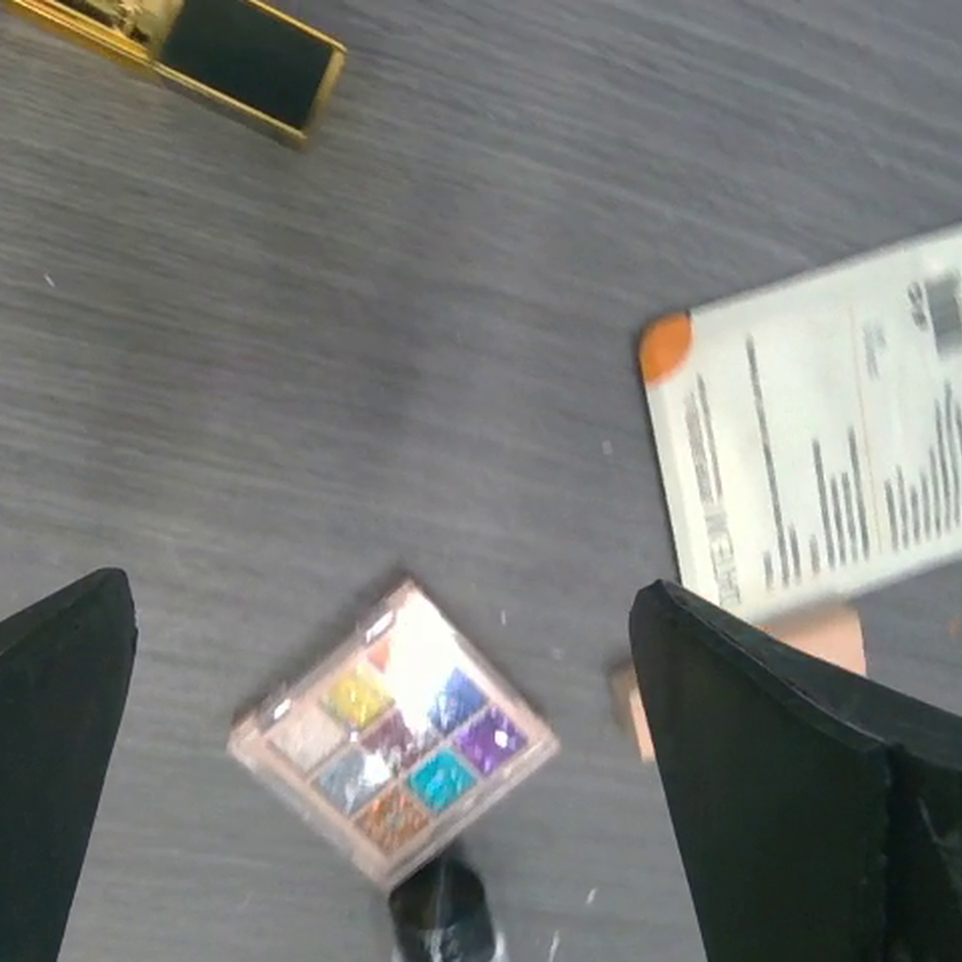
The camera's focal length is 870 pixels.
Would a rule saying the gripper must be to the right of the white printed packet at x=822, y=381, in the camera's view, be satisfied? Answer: No
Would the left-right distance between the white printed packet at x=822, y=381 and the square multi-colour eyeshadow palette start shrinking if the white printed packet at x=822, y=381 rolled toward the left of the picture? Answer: Yes
